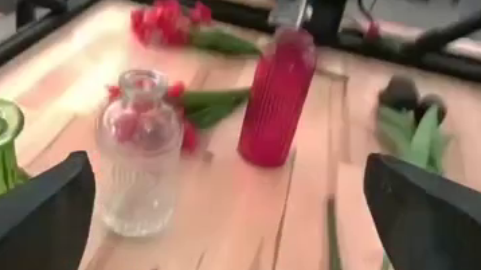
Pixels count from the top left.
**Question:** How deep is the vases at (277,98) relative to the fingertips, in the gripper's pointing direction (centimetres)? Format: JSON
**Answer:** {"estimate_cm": 27.4}

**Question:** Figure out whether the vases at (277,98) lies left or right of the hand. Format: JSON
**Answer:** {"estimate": "right"}

